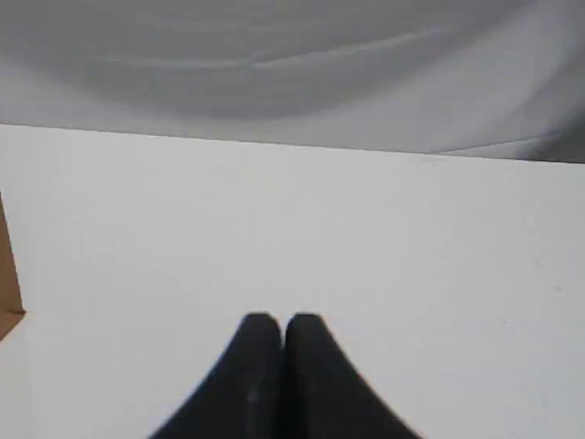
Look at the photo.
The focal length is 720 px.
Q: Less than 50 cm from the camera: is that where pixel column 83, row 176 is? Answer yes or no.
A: no
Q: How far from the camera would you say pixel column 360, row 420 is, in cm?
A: 8.2 cm
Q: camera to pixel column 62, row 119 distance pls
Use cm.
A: 125.2 cm
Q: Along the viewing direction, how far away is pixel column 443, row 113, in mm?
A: 1268 mm
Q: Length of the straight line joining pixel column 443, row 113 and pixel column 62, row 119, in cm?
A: 66.9 cm
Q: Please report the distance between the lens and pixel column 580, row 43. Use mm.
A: 1192 mm
